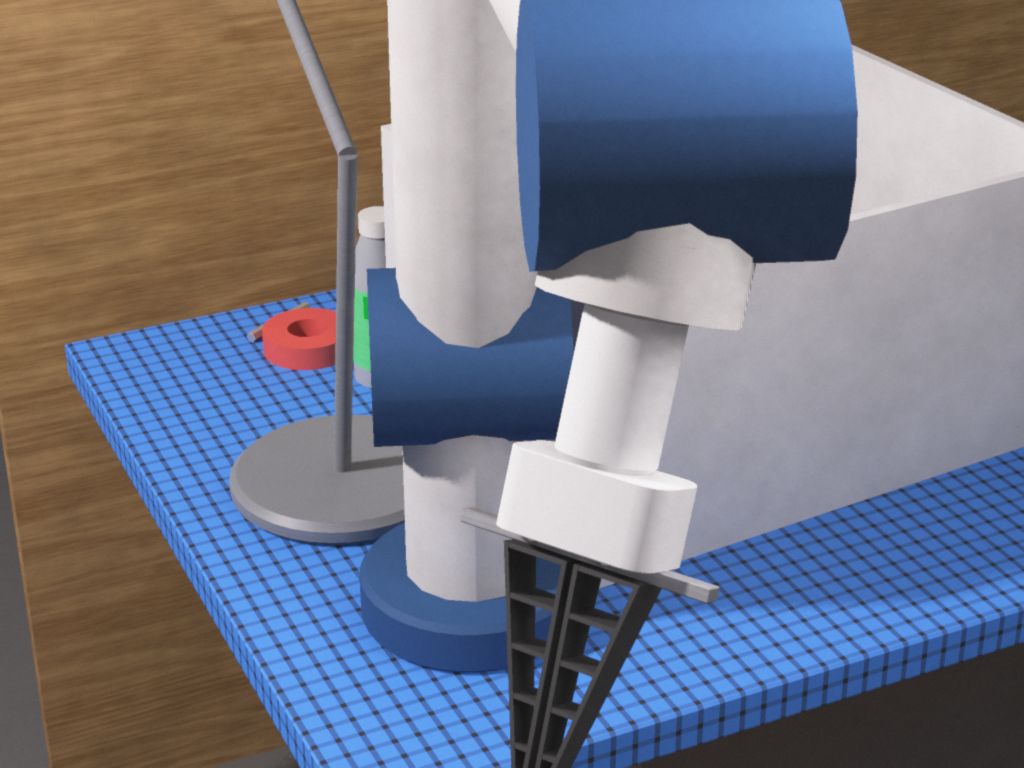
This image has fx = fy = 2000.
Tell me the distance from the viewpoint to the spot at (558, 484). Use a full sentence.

The spot at (558, 484) has a depth from the camera of 2.6ft.

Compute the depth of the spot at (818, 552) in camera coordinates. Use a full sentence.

Measured from the camera, the spot at (818, 552) is 4.4ft away.

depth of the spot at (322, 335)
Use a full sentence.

Along the camera's viewing axis, the spot at (322, 335) is 5.2ft out.

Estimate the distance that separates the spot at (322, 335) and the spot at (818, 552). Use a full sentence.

The actual distance between the spot at (322, 335) and the spot at (818, 552) is close to 1.5ft.

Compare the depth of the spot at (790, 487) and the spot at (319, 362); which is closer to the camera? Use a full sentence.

For the spot at (790, 487) versus the spot at (319, 362), closer to the camera is the spot at (790, 487).

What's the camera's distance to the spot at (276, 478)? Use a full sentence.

The camera is separated from the spot at (276, 478) by 4.6ft.

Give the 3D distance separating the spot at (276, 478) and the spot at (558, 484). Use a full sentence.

The real-world distance between the spot at (276, 478) and the spot at (558, 484) is approximately 2.1ft.

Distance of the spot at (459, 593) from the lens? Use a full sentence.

The camera is separated from the spot at (459, 593) by 4.0ft.

